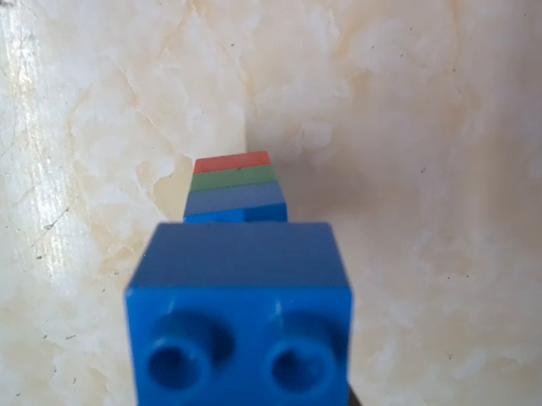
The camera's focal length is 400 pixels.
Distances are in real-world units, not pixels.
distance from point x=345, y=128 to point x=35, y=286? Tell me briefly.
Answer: Roughly 0.192 m in a straight line.
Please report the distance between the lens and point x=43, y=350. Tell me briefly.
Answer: 0.242 m from the camera.
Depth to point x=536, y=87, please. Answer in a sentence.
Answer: The depth is 0.218 m.
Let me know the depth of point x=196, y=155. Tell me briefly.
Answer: Estimated at 0.211 m.
